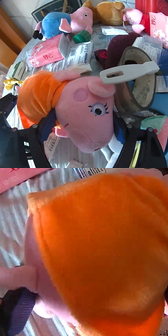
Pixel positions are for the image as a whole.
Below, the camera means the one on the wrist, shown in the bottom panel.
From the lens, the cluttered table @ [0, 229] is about 155 mm away.
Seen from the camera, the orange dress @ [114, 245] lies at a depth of 74 mm.
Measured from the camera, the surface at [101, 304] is 75 mm away.
